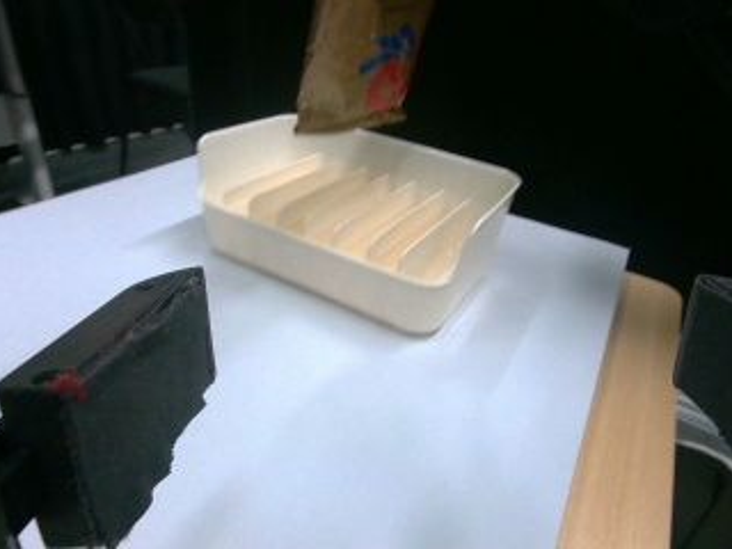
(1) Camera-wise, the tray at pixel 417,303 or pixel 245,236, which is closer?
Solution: the tray at pixel 417,303
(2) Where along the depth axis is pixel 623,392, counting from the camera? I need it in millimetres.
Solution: 352 mm
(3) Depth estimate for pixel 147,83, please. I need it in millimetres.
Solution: 1767 mm
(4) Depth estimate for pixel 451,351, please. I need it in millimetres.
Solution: 346 mm
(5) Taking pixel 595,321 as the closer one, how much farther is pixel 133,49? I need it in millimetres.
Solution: 2028 mm
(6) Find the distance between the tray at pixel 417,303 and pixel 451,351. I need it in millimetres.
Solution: 45 mm
